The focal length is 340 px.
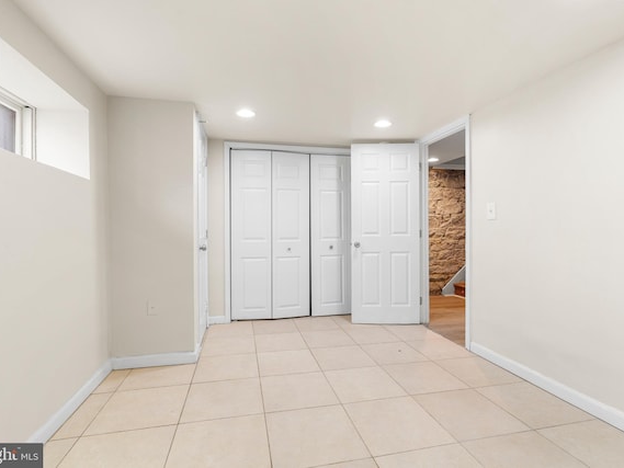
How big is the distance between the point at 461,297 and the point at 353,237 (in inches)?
104

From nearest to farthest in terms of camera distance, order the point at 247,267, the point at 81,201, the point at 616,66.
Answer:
the point at 616,66, the point at 81,201, the point at 247,267

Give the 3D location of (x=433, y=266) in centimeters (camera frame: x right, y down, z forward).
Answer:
(210, 57, 578)

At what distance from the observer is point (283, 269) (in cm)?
417

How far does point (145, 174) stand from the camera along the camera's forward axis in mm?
2705

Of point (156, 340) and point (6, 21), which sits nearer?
point (6, 21)

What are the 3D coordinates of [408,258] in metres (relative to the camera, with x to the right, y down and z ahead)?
(1.12, 0.28, 3.91)

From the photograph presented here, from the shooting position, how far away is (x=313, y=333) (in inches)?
141

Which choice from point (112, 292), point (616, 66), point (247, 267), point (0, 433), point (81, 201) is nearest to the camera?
point (0, 433)

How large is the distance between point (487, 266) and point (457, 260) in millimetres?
3213

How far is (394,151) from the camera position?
3.89 meters

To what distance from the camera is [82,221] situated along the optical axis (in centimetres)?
224

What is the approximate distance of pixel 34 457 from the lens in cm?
159

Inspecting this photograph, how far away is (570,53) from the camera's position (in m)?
1.95

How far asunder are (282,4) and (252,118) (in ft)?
5.47

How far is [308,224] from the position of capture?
13.9 ft

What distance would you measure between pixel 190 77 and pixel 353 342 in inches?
104

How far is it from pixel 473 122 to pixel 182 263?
9.14 feet

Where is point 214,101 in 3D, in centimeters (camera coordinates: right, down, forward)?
(-78, -106, 272)

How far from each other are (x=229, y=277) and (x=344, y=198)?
5.64 feet

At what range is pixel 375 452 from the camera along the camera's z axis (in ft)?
5.42

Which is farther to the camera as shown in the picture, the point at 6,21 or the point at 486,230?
the point at 486,230

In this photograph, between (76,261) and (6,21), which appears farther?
(76,261)
